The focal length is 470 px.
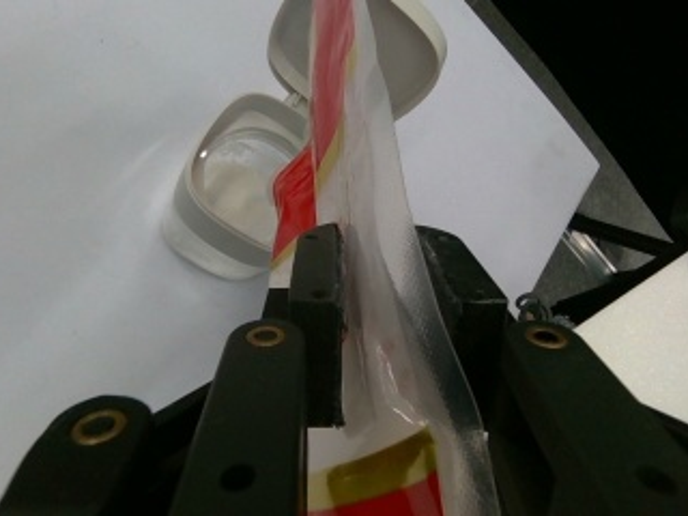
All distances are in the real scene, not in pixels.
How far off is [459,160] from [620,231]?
1.113m

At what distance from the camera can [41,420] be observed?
0.251 meters

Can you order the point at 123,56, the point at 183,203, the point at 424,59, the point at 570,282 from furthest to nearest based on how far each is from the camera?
1. the point at 570,282
2. the point at 123,56
3. the point at 183,203
4. the point at 424,59

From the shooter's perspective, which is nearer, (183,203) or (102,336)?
(183,203)

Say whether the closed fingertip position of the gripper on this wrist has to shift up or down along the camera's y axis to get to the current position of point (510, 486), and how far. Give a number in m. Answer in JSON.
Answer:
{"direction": "down", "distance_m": 0.029}

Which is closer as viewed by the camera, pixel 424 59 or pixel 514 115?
pixel 424 59

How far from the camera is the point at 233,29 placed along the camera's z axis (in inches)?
13.51

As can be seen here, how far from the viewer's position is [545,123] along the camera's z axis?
0.475m

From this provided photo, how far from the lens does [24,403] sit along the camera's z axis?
24.8cm

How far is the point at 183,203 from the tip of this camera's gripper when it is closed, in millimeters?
138

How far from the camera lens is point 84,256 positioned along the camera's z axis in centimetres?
27.4

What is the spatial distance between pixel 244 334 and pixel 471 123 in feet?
1.326

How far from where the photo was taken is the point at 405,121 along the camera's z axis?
399mm

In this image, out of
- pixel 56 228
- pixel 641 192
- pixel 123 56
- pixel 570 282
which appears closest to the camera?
pixel 56 228

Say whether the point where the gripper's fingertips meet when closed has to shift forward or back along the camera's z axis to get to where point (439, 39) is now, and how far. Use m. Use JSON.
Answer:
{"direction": "forward", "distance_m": 0.077}

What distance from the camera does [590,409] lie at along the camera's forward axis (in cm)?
6.2

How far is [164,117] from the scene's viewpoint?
0.309m

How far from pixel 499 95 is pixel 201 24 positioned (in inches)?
11.05

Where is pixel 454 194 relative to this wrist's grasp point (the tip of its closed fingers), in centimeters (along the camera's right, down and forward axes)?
(9.0, -6.3, 29.6)

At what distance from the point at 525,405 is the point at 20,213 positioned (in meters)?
0.292

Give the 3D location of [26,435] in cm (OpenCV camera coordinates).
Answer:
(-17.3, 9.7, 24.6)

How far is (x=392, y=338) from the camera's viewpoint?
86 millimetres

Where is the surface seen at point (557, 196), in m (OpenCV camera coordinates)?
(0.212, -0.061, 0.468)

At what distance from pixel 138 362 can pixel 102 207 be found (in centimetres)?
9.8

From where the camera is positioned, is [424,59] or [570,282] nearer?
[424,59]

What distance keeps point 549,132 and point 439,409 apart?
46.7 cm

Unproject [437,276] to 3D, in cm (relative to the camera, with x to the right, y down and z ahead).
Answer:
(1.8, 0.4, 9.0)
